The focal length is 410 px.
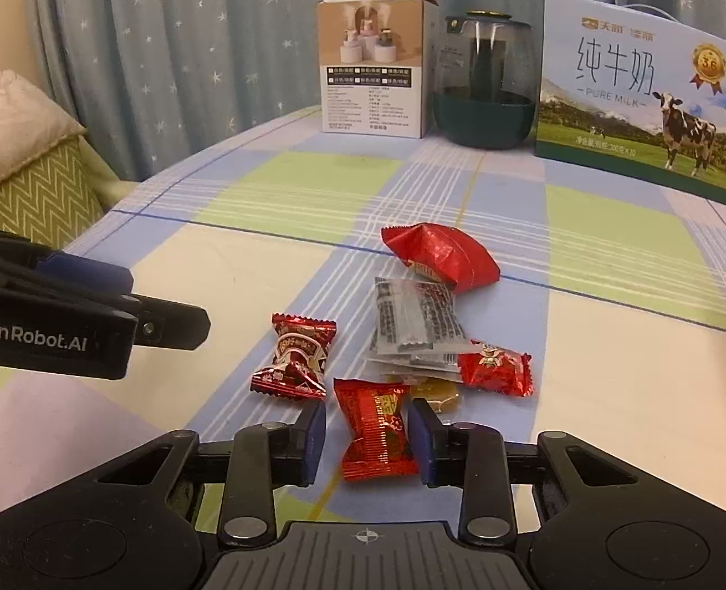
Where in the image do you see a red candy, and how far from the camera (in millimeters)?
(376,433), 155 millimeters

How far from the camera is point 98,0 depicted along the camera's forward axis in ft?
2.448

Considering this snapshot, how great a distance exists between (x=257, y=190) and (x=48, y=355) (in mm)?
321

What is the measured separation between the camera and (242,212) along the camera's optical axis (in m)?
0.348

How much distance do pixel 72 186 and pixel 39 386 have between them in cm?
89.3

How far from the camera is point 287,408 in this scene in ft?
0.605

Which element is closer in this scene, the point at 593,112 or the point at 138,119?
the point at 593,112

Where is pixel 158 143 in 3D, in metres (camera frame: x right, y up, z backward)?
(-0.552, 0.413, -0.975)

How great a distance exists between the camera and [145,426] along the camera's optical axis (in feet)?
0.576

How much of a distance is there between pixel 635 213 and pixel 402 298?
0.913 ft

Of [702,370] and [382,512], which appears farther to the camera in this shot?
[702,370]

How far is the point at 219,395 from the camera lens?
0.192m

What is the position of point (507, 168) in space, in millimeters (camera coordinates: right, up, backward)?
(152, 134, -407)

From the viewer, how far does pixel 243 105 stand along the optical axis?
81.9 centimetres

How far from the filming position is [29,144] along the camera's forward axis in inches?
27.71

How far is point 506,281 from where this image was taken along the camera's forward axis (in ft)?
0.825

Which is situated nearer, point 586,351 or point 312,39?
point 586,351

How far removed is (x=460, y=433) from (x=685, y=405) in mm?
162
